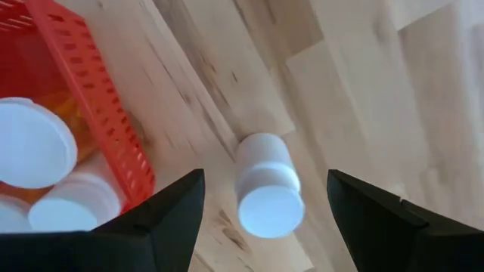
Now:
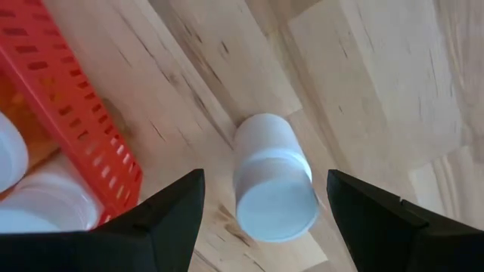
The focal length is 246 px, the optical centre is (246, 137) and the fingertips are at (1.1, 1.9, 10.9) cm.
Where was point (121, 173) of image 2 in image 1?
[140, 176]
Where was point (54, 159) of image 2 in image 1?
[89, 161]
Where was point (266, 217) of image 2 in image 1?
[262, 216]
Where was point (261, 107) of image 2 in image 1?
[261, 127]
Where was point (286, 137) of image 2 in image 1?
[281, 153]
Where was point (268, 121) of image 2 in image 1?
[267, 139]
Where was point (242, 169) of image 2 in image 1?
[242, 177]
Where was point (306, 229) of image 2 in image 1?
[292, 229]
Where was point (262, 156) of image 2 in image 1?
[260, 167]
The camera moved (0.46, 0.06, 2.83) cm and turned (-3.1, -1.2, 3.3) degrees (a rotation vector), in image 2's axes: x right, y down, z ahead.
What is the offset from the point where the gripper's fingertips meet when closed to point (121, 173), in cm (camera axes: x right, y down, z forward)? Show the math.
In image 1: (140, 176)
Lens distortion: small
With the camera's turn undone = (140, 176) rotated by (3.1, 1.2, -3.3) degrees = (149, 168)
Shift in x = 149 - 121 = 28 px
Pixels from centre = 149 - 246 = -97 px
Depth = (focal length * move right - pixels from centre * move ahead) / shift = (246 * 0.46 - (-97) * 2.83) / 28 = (113.16 - (-274.51)) / 28 = 387.67 / 28 = 13.8 cm
Right of the camera = (x - centre x) * depth / focal length = (121 - 246) * 13.8 / 246 = -7.0 cm
Down from the camera = (y - centre y) * depth / focal length = (173 - 137) * 13.8 / 246 = 2.0 cm
Offset = (right, down, depth) - fingertips = (-7.0, 2.0, 13.8) - (1.1, 1.9, 10.9) = (-8.1, 0.1, 2.9) cm
Would the fingertips close on that exact spot? no
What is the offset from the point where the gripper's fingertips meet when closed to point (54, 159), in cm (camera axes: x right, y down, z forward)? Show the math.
In image 1: (89, 161)
Lens distortion: small
With the camera's turn undone = (89, 161) rotated by (3.1, 1.2, -3.3) degrees = (98, 156)
Shift in x = 98 - 54 = 44 px
Pixels from centre = 98 - 246 = -148 px
Depth = (focal length * move right - pixels from centre * move ahead) / shift = (246 * 0.46 - (-148) * 2.83) / 44 = (113.16 - (-418.84)) / 44 = 532 / 44 = 12.1 cm
Right of the camera ~ -9.6 cm
Down from the camera ~ 1.1 cm
Offset = (right, down, depth) - fingertips = (-9.6, 1.1, 12.1) - (1.1, 1.9, 10.9) = (-10.7, -0.8, 1.2) cm
Would the fingertips close on that exact spot? no
